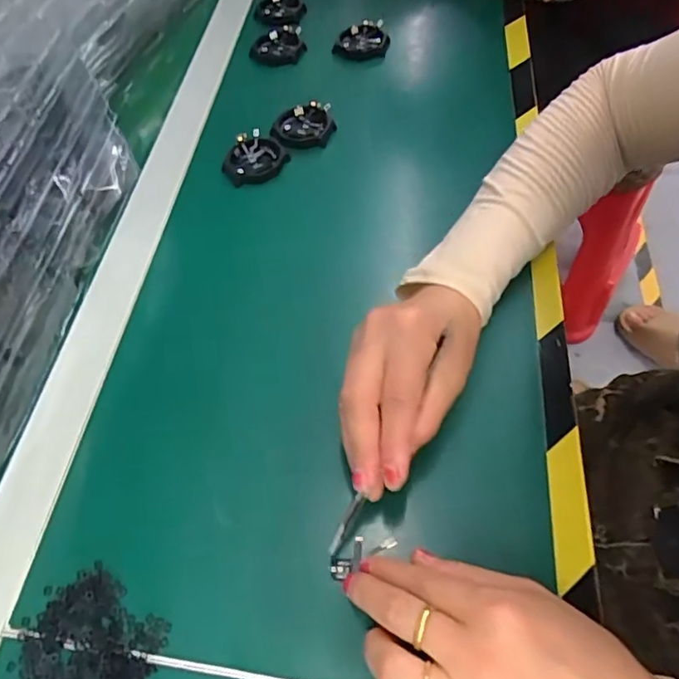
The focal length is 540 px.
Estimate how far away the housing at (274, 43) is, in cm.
56.5
